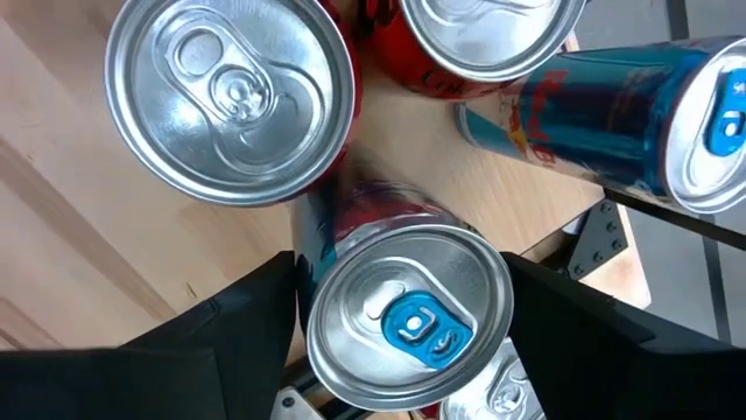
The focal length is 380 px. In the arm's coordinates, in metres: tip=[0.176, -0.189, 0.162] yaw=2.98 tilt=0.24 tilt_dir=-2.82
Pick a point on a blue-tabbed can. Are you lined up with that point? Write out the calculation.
Blue-tabbed can: pixel (407, 315)
Going straight down, the gripper lands at: (408, 271)
Error right in the picture ≈ -0.009 m
Error up in the picture ≈ 0.003 m
Picture right, in the arm's axes = (cos(yaw), sin(yaw)) = (cos(2.98), sin(2.98)) = (-0.987, 0.161)
Picture up, in the arm's axes = (-sin(yaw), cos(yaw)) = (-0.161, -0.987)
Move = error right × picture right + error up × picture up = -0.009 × (-0.987, 0.161) + 0.003 × (-0.161, -0.987) = (0.008, -0.004) m
Target = tip + move = (0.176, -0.189) + (0.008, -0.004) = (0.184, -0.193) m
Length of the move = √(0.008² + (-0.004)²) = 0.009 m
Lined up (within 0.02 m)? 0.009 < 0.02, so yes
